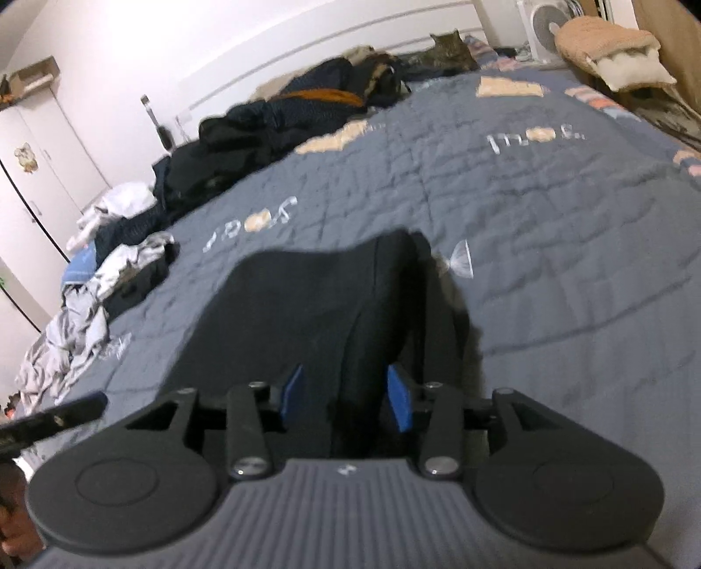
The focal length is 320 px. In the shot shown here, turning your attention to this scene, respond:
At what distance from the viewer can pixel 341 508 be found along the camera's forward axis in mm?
46

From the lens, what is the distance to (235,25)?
48.98 inches

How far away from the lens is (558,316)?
0.222m

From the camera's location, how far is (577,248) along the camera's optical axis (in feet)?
0.845

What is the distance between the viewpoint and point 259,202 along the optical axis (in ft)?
2.145

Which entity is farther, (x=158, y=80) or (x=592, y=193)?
(x=158, y=80)

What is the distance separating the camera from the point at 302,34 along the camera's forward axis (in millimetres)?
1264

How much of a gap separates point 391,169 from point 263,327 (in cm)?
37.9

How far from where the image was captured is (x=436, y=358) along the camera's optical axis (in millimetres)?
190

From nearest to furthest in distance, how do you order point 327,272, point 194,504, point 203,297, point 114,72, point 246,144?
1. point 194,504
2. point 327,272
3. point 203,297
4. point 246,144
5. point 114,72

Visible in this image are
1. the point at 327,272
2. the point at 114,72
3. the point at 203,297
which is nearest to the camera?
the point at 327,272

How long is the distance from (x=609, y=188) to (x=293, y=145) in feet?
2.607

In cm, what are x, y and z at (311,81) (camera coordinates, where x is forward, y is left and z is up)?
(86.4, 10.6, 67.2)

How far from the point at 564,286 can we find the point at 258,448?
277 mm

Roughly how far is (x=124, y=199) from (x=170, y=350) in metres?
1.133

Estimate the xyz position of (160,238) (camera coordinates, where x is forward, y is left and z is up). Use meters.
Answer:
(0.653, 0.424, 0.129)

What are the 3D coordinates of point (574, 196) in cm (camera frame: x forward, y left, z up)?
(30.5, -27.1, 11.7)

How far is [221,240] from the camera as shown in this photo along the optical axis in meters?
0.586

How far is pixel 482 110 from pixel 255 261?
595 mm

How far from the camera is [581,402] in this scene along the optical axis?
16.9 centimetres

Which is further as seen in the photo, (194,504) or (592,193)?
(592,193)

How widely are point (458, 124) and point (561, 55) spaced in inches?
41.89
